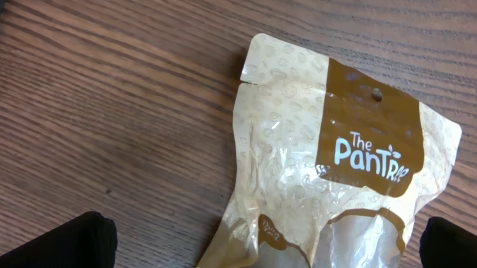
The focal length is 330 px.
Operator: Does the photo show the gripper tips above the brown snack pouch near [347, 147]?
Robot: No.
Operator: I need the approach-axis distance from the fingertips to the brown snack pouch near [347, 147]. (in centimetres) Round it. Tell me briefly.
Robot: Still 7 cm.
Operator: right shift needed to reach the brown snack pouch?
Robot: Yes.
